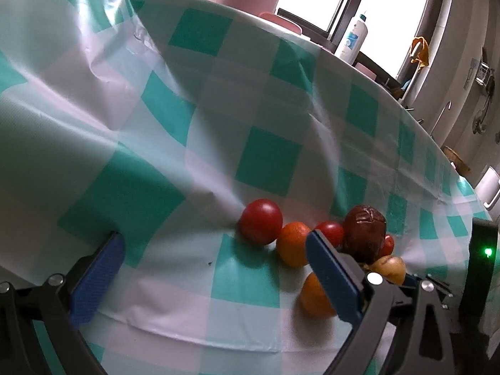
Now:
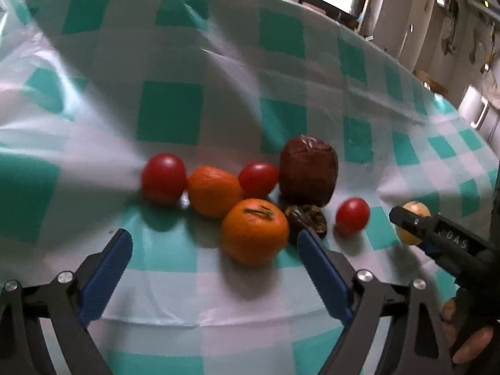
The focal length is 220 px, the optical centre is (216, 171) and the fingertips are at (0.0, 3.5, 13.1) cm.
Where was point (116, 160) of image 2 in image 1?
[219, 194]
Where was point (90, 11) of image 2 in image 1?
[207, 33]
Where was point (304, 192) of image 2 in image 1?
[362, 252]
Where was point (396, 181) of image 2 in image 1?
[417, 252]
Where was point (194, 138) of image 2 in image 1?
[284, 190]
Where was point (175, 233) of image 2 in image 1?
[262, 272]
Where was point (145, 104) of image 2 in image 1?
[249, 148]
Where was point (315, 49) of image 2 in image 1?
[383, 129]
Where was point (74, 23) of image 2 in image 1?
[187, 38]
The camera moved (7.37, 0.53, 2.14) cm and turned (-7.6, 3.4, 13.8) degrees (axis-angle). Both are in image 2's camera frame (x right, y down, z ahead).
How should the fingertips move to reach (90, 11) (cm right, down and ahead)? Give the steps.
Same point in image 1: (207, 33)
Lens distortion: too large to triangulate
Depth: about 15.9 cm
Right of the camera: about -13.5 cm
Down from the camera: about -17.2 cm
Offset = (right, down, depth) - fingertips = (-13.5, -17.2, 15.9) - (0.0, 3.5, 13.1) = (-13.5, -20.7, 2.8) cm
Is that point where the fingertips would close? no
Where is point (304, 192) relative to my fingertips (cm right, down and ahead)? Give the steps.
Same point in image 1: (362, 252)
Lens distortion: too large to triangulate
Depth: about 16.7 cm
Right of the camera: about 7.1 cm
Down from the camera: about 1.7 cm
Offset = (right, down, depth) - fingertips = (7.1, 1.7, 16.7) - (0.0, 3.5, 13.1) = (7.1, -1.8, 3.6) cm
Is that point where the fingertips would close? no
